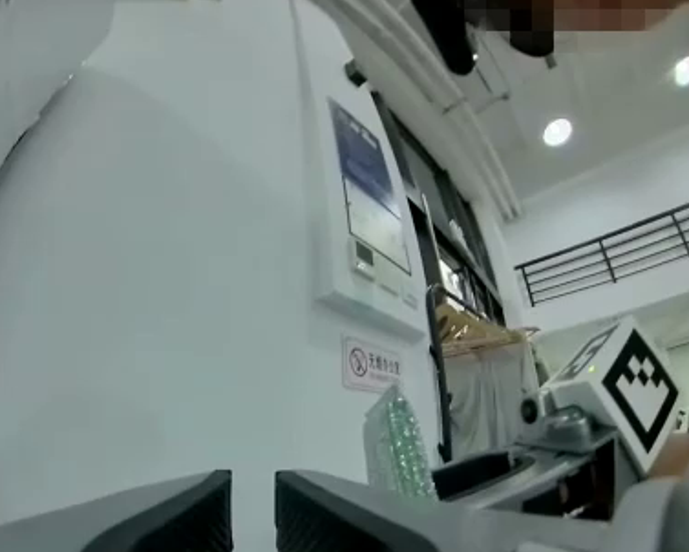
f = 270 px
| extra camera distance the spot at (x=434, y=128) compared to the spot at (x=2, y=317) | 384.3 centimeters. |
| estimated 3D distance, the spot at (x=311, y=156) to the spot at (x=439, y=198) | 391.3 centimeters. |
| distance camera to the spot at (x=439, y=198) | 430.5 centimeters. |
